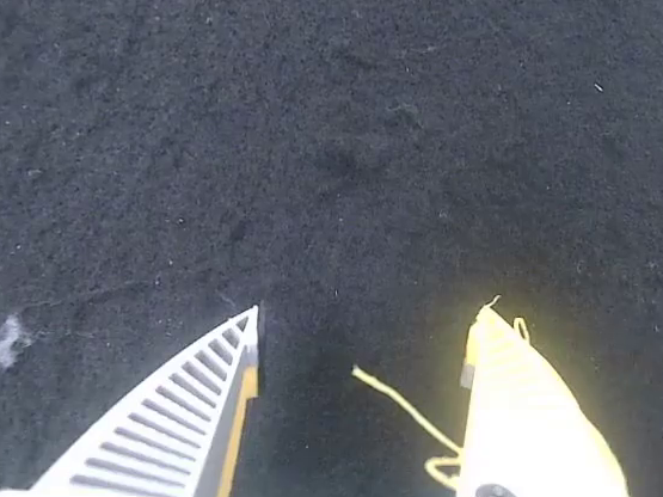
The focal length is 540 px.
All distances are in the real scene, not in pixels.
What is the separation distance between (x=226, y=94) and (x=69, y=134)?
0.168 feet

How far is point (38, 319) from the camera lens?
15.7 cm

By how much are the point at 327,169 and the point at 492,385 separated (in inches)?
3.93

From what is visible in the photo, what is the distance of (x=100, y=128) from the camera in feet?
0.571

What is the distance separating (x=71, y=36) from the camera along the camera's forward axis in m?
0.180

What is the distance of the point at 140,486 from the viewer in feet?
0.251

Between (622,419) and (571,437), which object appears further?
(622,419)

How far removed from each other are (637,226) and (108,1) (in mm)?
202

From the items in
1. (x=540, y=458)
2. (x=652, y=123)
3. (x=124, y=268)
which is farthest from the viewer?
(x=652, y=123)

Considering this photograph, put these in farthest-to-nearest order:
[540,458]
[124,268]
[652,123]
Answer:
[652,123] → [124,268] → [540,458]

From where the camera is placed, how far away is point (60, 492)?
0.234 ft

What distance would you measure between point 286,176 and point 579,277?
10.7 cm

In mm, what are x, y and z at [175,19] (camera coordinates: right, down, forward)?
(-54, -79, 187)

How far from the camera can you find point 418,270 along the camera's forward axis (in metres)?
0.180

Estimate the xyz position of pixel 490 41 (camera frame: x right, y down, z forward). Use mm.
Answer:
(60, -78, 208)

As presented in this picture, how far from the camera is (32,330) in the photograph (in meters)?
0.156

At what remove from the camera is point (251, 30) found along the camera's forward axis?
0.626 ft

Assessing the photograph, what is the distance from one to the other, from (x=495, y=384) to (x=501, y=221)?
0.096 metres

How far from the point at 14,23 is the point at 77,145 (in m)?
0.048

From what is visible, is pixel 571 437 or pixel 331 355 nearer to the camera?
pixel 571 437

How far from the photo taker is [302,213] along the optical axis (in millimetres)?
178

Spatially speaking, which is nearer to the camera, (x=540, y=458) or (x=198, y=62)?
(x=540, y=458)

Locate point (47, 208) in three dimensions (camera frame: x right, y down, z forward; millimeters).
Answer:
(-87, -12, 165)
